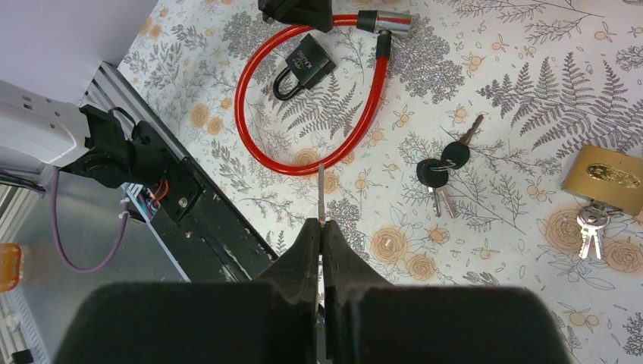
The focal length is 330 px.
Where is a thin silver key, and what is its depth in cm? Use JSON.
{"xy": [592, 219], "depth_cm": 28.9}
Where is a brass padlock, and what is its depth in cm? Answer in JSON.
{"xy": [603, 177], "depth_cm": 28.2}
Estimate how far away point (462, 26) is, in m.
0.366
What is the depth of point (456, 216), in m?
0.341
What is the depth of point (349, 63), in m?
0.419
